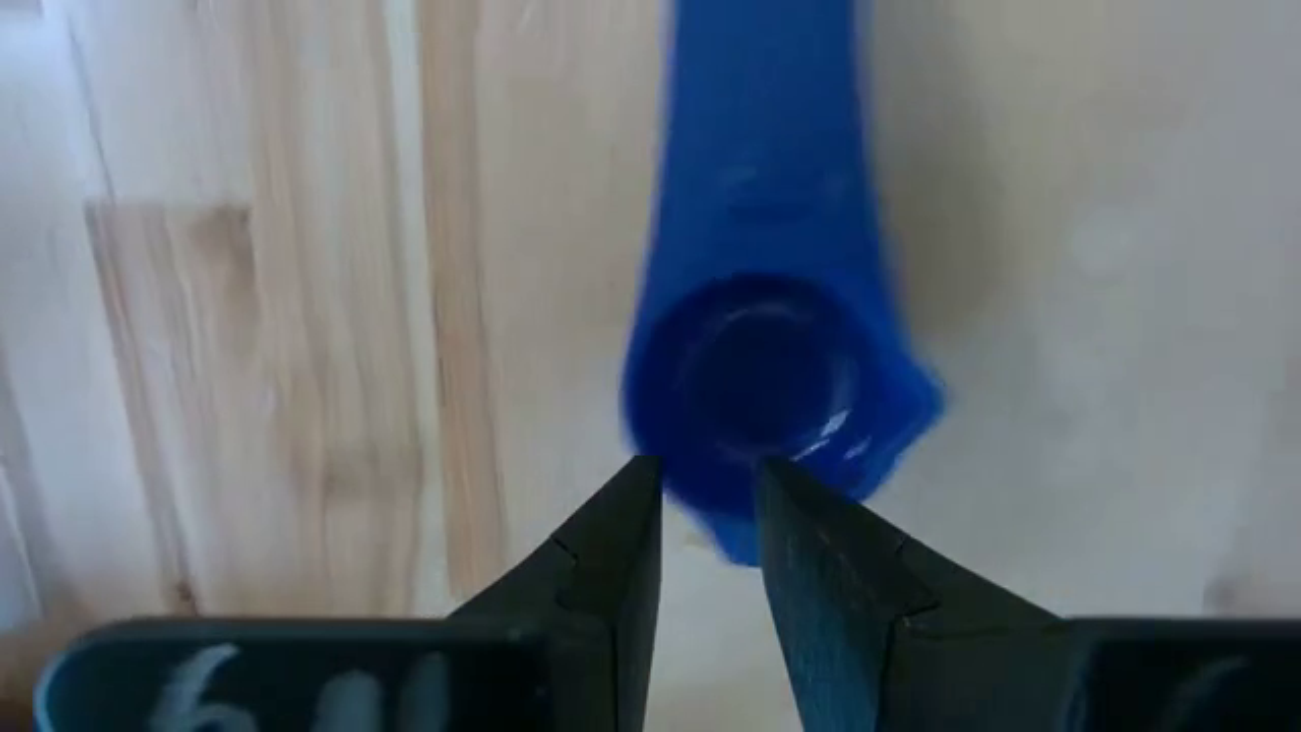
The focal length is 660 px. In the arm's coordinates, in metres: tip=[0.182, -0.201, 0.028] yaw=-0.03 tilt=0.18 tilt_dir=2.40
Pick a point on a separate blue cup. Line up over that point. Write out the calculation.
Separate blue cup: at (769, 387)
Going straight down, the gripper lands at: (722, 436)
Gap right in the image ≈ 0.010 m
Gap up in the image ≈ 0.010 m
Image right, in the arm's axes = (cos(yaw), sin(yaw)) = (cos(-0.03), sin(-0.03)) = (1.000, -0.030)
Image up, in the arm's axes = (-sin(yaw), cos(yaw)) = (0.030, 1.000)
Move = gap right × image right + gap up × image up = 0.010 × (1.000, -0.030) + 0.010 × (0.030, 1.000) = (0.010, 0.010) m
Goal = tip + move = (0.182, -0.201) + (0.010, 0.010) = (0.192, -0.191) m
Length of the move = √(0.010² + 0.010²) = 0.014 m
Lined up already (within 0.02 m)? 0.014 < 0.02, so yes
